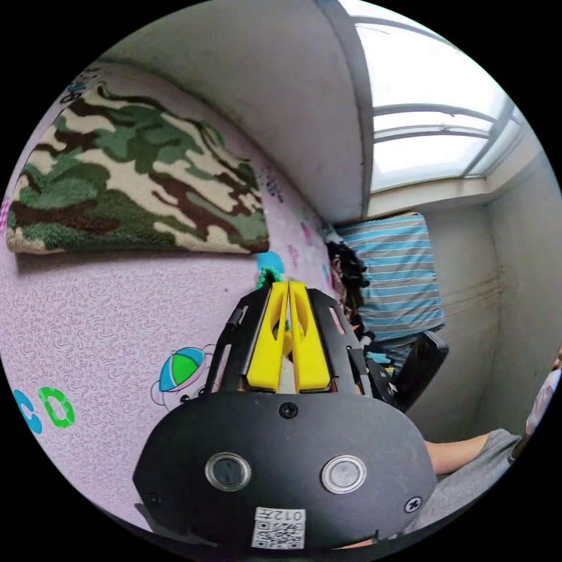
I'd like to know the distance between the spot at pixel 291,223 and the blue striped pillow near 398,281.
51 inches

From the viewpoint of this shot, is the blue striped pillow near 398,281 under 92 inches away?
Yep

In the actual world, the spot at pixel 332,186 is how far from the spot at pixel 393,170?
34 inches

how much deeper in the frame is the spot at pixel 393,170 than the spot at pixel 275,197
22 inches

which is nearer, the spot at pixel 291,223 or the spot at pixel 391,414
The spot at pixel 391,414

